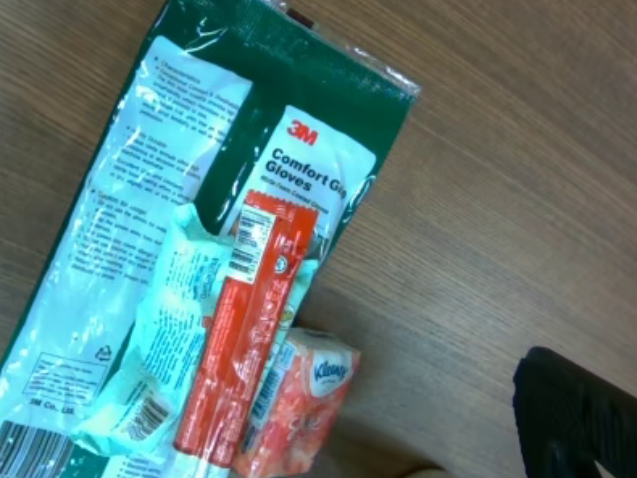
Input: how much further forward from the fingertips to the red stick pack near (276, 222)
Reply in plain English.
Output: Measured along the approach axis, the fingertips are short of the red stick pack by 5.2 inches.
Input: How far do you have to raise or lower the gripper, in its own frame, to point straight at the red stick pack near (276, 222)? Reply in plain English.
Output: The gripper's vertical error to the red stick pack near (276, 222), expressed in its own frame, is 1.5 inches down.
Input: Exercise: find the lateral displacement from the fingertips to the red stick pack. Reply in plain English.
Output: The side-to-side move that centers the gripper on the red stick pack is 0.6 inches right.
